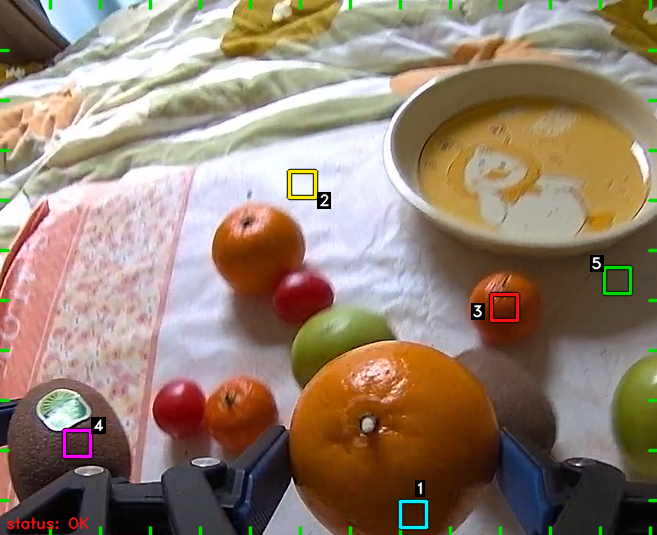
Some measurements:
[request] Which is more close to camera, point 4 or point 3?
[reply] Point 4
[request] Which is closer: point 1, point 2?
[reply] Point 1
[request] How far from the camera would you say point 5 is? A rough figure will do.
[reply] 27 centimeters
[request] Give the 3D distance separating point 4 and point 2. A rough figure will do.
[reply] 27 centimeters
